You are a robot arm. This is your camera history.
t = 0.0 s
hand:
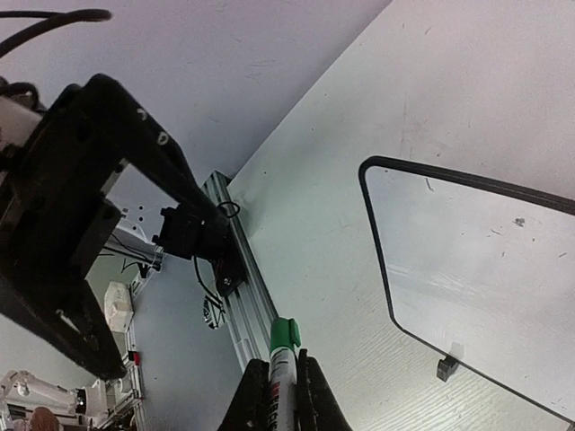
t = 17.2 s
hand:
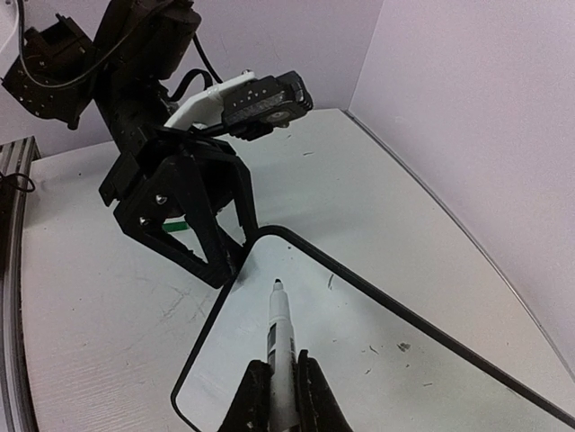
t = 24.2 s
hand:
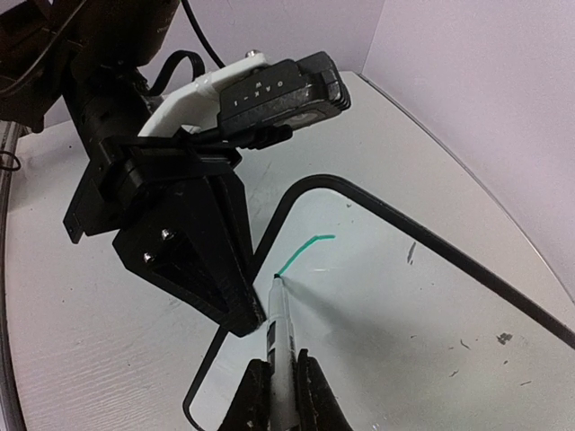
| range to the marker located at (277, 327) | 10.4 centimeters |
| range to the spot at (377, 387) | 12.6 centimeters |
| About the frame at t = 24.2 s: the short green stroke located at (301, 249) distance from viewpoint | 12.3 centimeters |
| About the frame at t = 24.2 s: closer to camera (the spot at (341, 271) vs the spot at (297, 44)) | the spot at (341, 271) |
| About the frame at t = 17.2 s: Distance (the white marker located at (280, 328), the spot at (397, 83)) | 67.4 centimeters |
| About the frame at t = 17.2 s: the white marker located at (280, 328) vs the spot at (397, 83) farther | the spot at (397, 83) |
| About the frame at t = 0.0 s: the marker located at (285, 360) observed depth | 9.2 centimeters |
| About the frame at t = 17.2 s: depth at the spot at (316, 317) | 17.3 centimeters |
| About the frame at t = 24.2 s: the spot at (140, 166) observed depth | 10.6 centimeters |
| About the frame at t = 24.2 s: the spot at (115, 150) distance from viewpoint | 10.4 centimeters |
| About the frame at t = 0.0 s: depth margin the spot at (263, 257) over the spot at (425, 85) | 12.5 centimeters |
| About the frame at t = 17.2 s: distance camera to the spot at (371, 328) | 16.1 centimeters |
